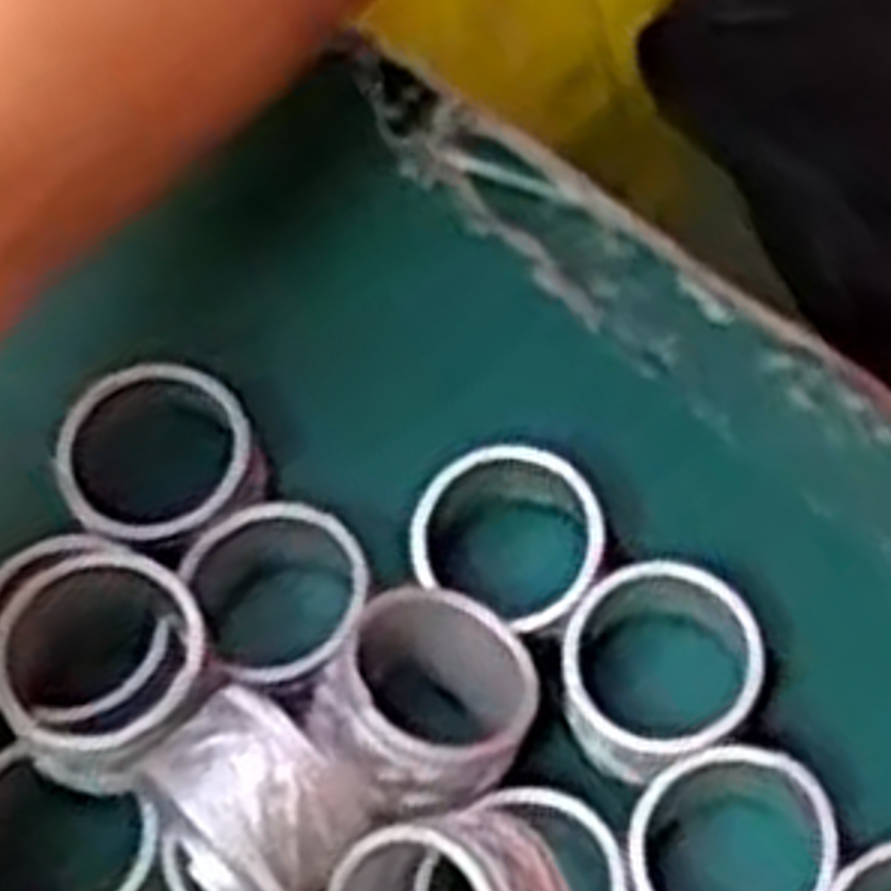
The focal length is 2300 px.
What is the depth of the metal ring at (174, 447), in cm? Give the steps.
Edge pixels: (53, 458), (266, 458)
Physical size: about 3.1 cm
Apparent size = 266 - 53 = 213 px
Distance from the camera = focal length * physical size / apparent size = 2300 * 3.1 / 213 = 33.5 cm
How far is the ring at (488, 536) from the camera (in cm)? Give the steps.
Edge pixels: (427, 482), (604, 573)
Physical size: about 2.8 cm
Apparent size = sqrt((604 - 427)^2 + (573 - 482)^2) = 199 px
Distance from the camera = focal length * physical size / apparent size = 2300 * 2.8 / 199 = 32.4 cm
